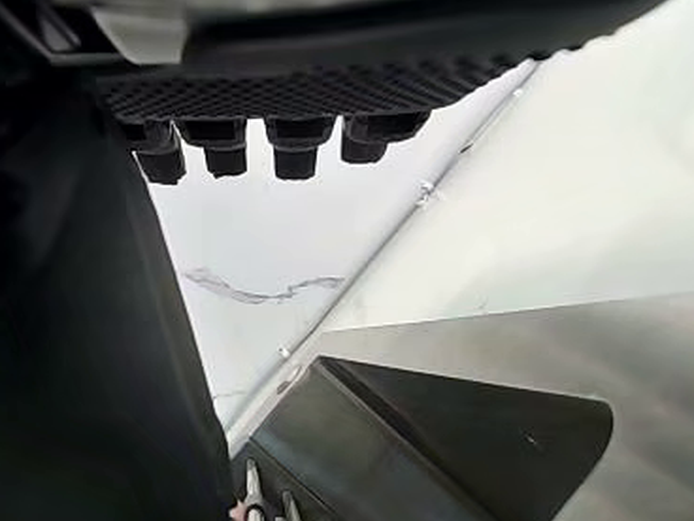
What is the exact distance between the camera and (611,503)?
0.259 ft

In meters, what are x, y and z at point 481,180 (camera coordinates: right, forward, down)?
(0.118, 0.539, -0.072)

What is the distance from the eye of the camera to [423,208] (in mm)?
557

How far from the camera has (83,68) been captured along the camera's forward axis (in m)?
0.058

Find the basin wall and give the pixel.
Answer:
(474, 469)

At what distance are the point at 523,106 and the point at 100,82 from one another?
0.550 m

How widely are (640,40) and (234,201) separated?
1.173 ft

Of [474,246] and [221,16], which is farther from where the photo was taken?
[474,246]

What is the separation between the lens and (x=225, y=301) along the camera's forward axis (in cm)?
51.7

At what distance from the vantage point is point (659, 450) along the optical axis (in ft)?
0.260

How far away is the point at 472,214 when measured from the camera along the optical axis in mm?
522

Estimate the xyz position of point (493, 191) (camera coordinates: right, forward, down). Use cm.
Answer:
(12.3, 52.1, -6.0)

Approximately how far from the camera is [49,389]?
0.050 metres

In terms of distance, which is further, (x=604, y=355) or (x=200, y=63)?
(x=604, y=355)

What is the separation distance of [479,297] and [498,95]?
22.7 centimetres

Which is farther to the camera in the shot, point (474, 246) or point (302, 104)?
point (474, 246)

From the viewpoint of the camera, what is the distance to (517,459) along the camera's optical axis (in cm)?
16.1

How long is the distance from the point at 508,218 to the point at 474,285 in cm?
6.6
